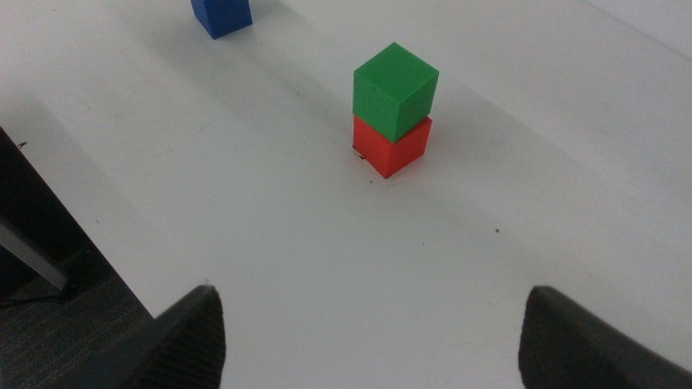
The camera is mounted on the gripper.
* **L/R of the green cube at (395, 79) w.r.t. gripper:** Right
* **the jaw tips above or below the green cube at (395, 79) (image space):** Below
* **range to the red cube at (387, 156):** 43.5 centimeters
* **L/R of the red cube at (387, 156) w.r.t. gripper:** Right
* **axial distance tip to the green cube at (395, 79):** 28.9 centimeters
